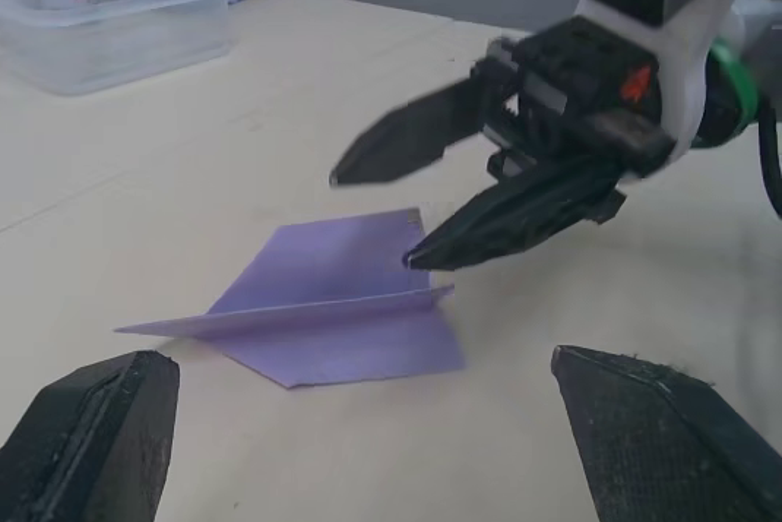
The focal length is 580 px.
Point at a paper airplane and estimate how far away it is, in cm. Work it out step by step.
Pixel: (336, 313)
Edge pixels: (117, 329), (452, 287)
Size in pixels = sqrt((452 - 117)^2 + (329 - 287)^2) = 338 px
True size ≈ 14.7 cm
Depth = focal length * true size / size in pixels = 580 * 14.7 / 338 = 25.2 cm
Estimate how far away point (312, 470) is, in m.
0.193
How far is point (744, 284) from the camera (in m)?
0.271
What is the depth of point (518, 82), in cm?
21.0
